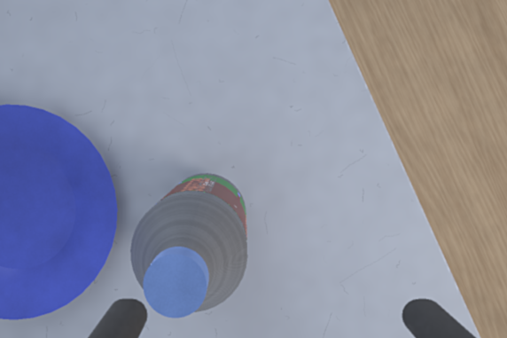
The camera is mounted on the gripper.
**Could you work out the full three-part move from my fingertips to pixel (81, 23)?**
That's 14.8 cm to the left, 15.0 cm up and 24.5 cm forward.

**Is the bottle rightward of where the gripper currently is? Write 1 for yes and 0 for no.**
0

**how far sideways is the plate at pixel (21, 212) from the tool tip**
Maybe 19.9 cm to the left.

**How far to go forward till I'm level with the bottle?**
8.9 cm ahead.

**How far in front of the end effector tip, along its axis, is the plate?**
That'd be 24.2 cm.

